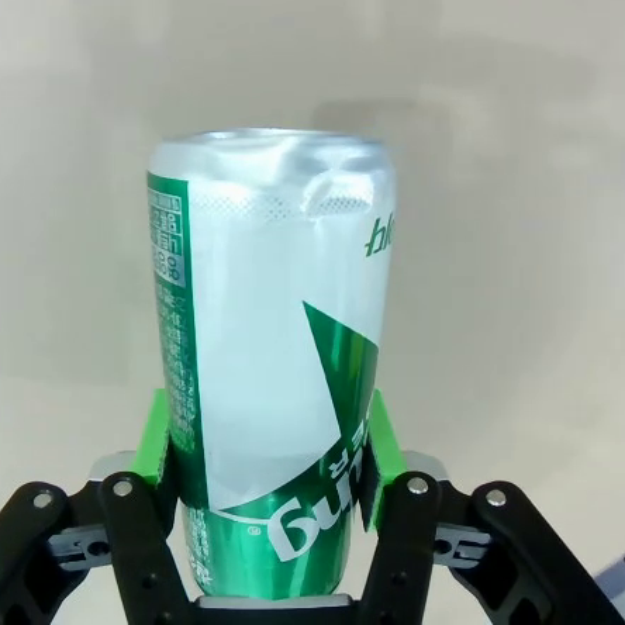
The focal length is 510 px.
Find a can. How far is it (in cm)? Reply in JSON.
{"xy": [273, 220], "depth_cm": 9.0}
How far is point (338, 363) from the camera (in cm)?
10.2
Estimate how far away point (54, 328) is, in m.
0.220
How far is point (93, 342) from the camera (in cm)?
22.4
